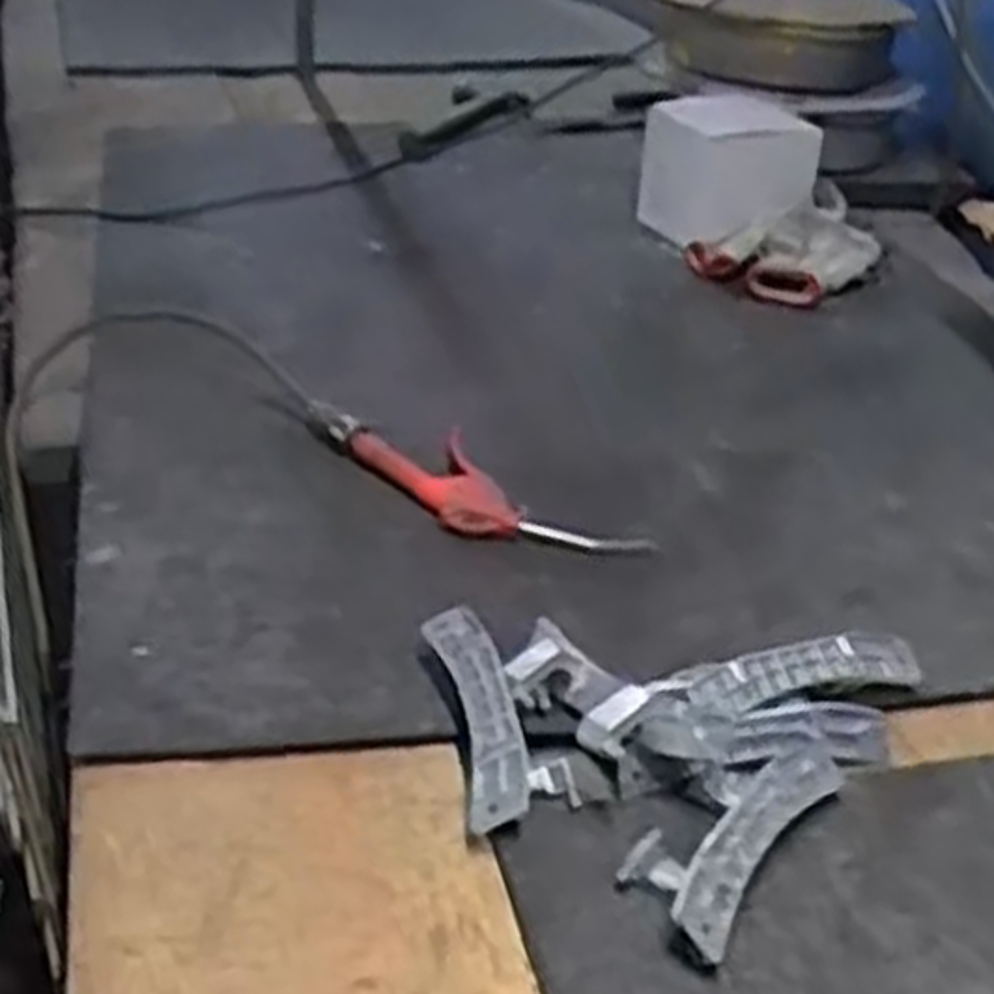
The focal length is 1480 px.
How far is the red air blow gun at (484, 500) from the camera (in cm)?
100.9
